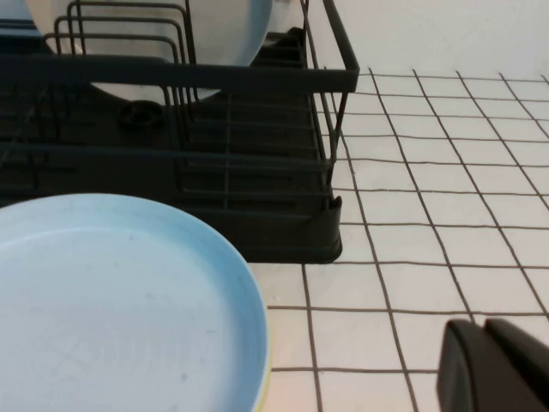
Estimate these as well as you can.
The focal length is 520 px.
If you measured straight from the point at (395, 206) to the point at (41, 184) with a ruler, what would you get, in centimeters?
28.2 centimeters
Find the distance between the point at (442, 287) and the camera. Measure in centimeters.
36.6 centimeters
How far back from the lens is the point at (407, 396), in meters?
0.301 meters
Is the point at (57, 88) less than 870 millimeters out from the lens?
yes
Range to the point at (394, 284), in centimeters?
36.4 centimeters
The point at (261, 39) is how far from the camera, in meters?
0.445 meters
